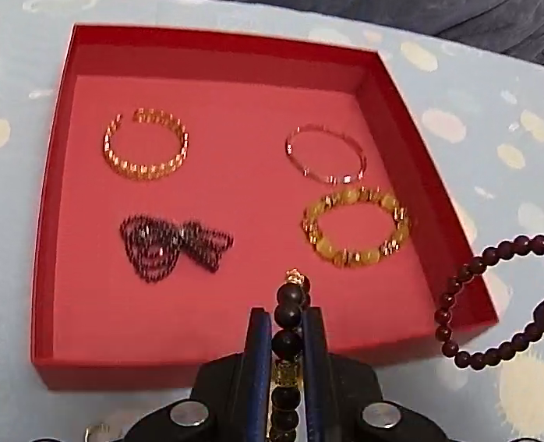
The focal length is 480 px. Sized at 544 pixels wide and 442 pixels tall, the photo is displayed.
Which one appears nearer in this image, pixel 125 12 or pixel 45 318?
pixel 45 318

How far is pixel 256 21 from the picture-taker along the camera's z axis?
44.3cm

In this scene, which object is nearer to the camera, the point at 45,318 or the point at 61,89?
the point at 45,318

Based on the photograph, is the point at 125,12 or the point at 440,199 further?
the point at 125,12

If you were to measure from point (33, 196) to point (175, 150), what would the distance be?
0.103 m

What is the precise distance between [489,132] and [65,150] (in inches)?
15.32

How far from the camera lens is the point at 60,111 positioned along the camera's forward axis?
266 mm

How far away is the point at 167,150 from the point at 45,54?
146 mm

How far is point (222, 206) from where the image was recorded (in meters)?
0.308

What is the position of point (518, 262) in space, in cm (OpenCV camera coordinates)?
(19.9, 3.5, 35.2)

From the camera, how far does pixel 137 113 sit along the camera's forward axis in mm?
326

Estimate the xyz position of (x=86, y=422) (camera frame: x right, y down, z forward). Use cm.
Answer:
(-9.3, 10.1, 21.3)

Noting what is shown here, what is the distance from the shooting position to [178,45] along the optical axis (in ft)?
1.104

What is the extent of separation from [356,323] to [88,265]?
16.1 centimetres

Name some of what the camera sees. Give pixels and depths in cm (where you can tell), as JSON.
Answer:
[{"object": "yellow bead bracelet", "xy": [357, 226]}, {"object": "red bead bracelet", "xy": [496, 298]}, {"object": "gold chain bracelet", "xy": [145, 144]}, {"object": "red tray", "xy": [207, 337], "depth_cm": 25.5}, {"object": "dark bead bracelet", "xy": [289, 314]}, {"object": "thin gold bangle", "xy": [326, 156]}]

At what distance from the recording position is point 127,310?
0.822ft

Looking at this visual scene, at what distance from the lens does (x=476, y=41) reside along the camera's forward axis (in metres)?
1.025

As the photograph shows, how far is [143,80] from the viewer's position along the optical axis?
13.84 inches
